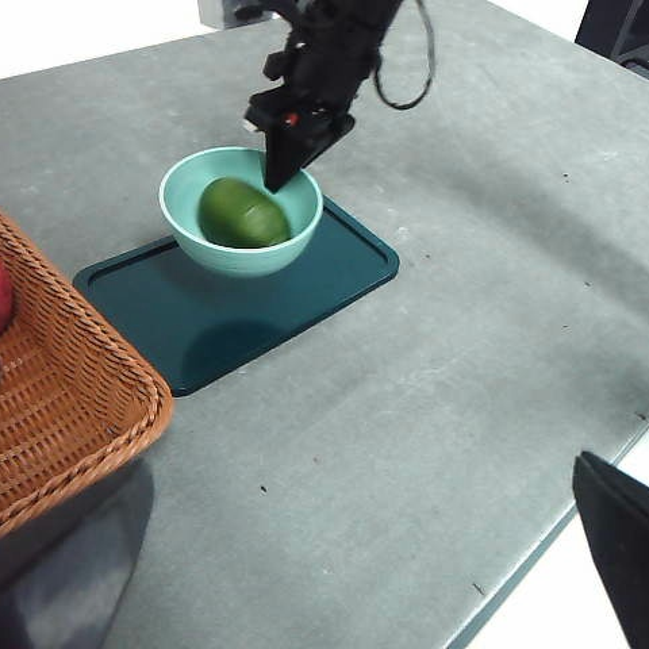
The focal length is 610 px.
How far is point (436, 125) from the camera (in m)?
0.81
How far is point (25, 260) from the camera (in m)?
0.46
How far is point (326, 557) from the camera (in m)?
0.40
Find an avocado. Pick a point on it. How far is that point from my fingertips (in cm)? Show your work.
Where the fingertips would meet: pixel (370, 472), depth: about 12.3 cm
Avocado: pixel (242, 212), depth: about 50.6 cm
Forward = object depth - fingertip depth = 50.6 - 12.3 = 38.3 cm
Right of the fingertips: about -10.2 cm
Down from the fingertips: about -12.2 cm
Straight-line distance = sqrt(forward^2 + right^2 + down^2) = sqrt(38.3^2 + (-10.2)^2 + (-12.2)^2) = 41.5 cm
